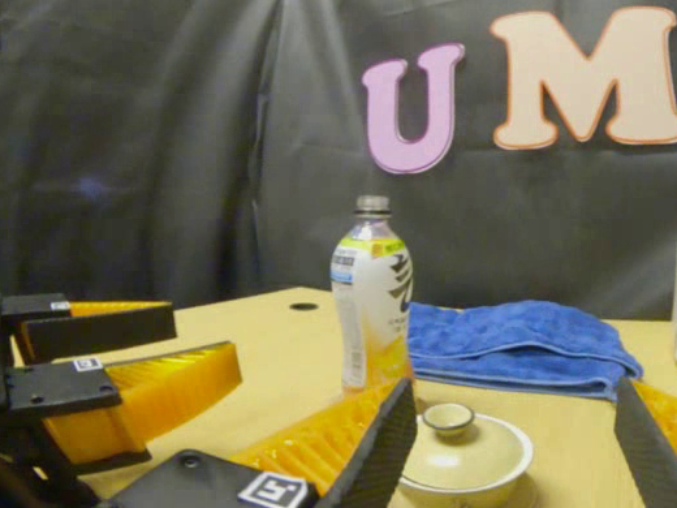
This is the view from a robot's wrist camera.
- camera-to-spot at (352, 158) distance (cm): 103
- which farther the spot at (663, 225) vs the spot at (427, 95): spot at (427, 95)
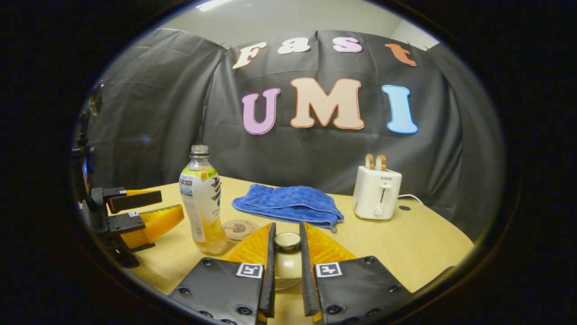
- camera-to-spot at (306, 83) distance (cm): 71
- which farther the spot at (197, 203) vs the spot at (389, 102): spot at (389, 102)
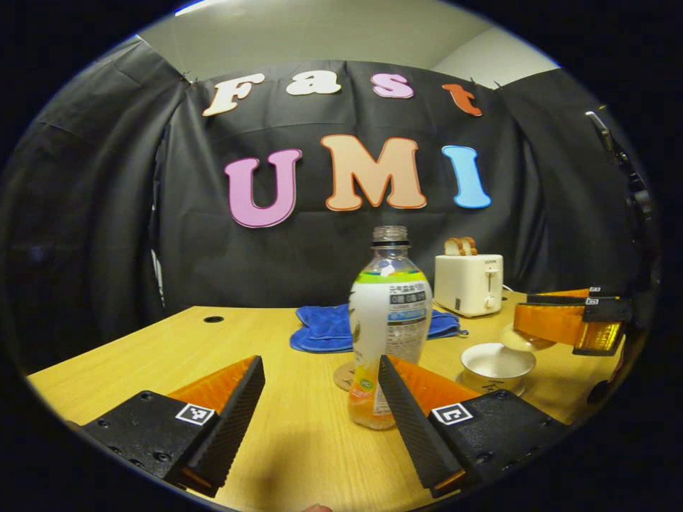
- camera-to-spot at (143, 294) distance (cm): 50
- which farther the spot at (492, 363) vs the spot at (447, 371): spot at (447, 371)
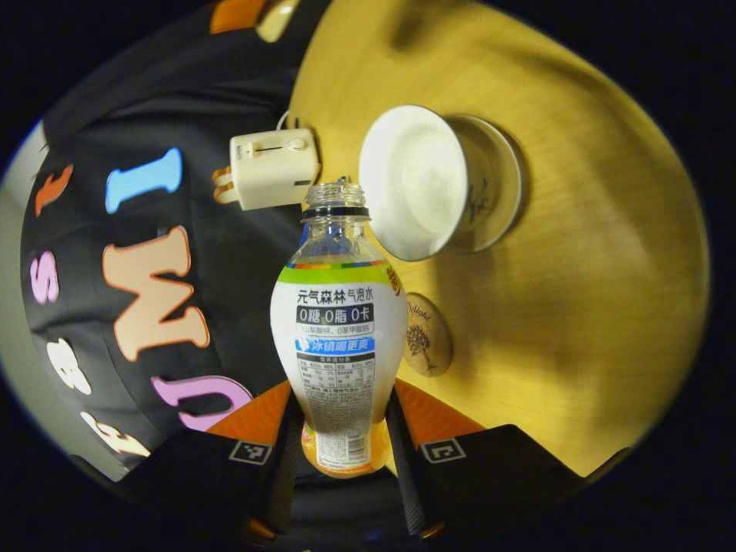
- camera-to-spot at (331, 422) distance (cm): 10
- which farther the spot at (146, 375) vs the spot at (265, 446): spot at (146, 375)
